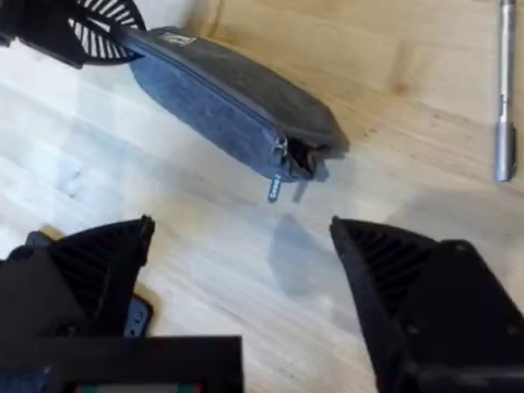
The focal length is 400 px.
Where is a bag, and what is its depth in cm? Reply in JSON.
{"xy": [270, 124], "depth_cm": 29.8}
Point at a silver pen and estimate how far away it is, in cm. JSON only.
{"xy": [505, 132], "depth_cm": 30.5}
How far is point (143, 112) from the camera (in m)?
0.45
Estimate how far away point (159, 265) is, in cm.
44.0
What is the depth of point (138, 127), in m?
0.46
